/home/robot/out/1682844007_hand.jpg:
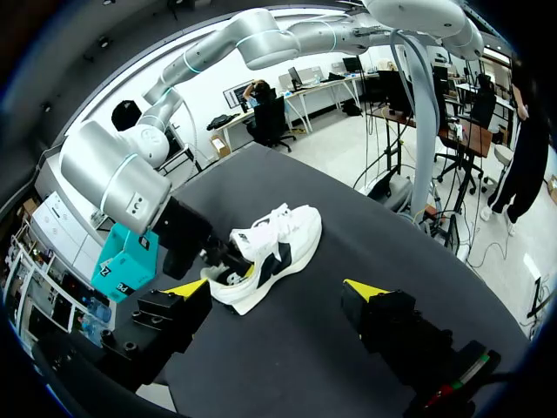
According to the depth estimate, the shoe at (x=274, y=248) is 0.341 metres from the camera.
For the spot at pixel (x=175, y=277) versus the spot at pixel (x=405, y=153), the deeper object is the spot at pixel (x=405, y=153).
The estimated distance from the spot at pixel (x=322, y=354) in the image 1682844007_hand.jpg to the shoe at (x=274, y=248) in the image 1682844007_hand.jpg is 0.214 metres.
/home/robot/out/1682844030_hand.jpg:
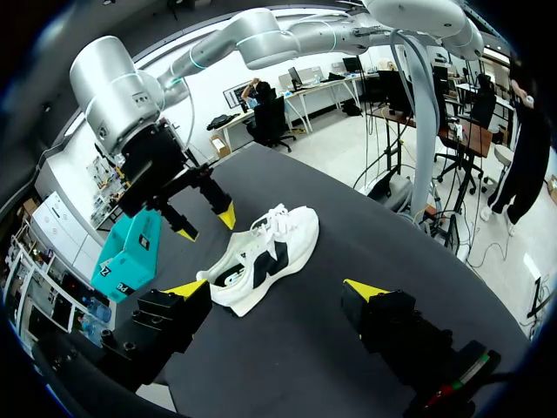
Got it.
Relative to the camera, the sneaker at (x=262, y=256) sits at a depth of 0.330 metres.
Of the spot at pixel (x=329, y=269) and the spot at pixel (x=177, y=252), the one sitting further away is the spot at pixel (x=177, y=252).
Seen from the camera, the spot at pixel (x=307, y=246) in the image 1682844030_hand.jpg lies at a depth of 0.369 metres.
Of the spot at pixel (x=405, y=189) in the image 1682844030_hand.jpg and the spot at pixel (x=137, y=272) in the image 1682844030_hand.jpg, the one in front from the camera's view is the spot at pixel (x=137, y=272) in the image 1682844030_hand.jpg.
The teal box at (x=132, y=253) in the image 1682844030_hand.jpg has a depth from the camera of 0.460 metres.
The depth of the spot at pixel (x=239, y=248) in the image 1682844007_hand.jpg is 0.312 metres.
